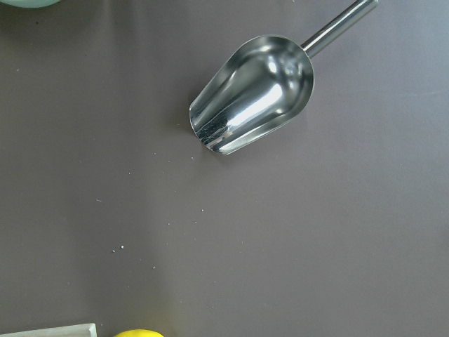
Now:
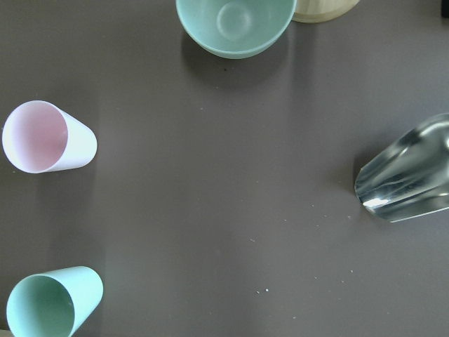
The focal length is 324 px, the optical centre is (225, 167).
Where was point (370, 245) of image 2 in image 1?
[216, 181]
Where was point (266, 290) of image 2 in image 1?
[122, 247]
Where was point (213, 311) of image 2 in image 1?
[71, 279]
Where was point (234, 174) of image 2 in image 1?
[67, 134]
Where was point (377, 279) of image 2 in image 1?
[228, 213]
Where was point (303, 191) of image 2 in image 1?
[143, 140]
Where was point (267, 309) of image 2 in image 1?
[126, 265]
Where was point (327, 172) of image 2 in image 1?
[164, 116]
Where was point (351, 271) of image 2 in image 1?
[203, 210]
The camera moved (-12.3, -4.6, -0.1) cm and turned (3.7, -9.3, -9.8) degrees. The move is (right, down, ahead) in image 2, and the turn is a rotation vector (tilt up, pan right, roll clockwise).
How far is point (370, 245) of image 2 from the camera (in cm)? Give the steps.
Match in image 1: (216, 181)
Lens distortion: small
Without the rotation = (216, 181) rotated by (-3.7, 9.3, 9.8) degrees = (265, 205)
Parallax in x = 265 - 370 = -105 px
Pixels from centre = 265 - 225 = 40 px
Depth = (focal length * move right - pixels from centre * move ahead) / parallax = (324 * (-12.3) - 40 * (-0.1)) / (-105) = (-3985.2 - (-4)) / (-105) = -3981.2 / (-105) = 37.9 cm
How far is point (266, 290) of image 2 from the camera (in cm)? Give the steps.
Match in image 1: (122, 247)
Lens distortion: small
Without the rotation = (122, 247) rotated by (-3.7, 9.3, 9.8) degrees = (163, 252)
Parallax in x = 163 - 266 = -103 px
Pixels from centre = 163 - 225 = -62 px
Depth = (focal length * move right - pixels from centre * move ahead) / parallax = (324 * (-12.3) - (-62) * (-0.1)) / (-103) = (-3985.2 - 6.2) / (-103) = -3991.4 / (-103) = 38.8 cm
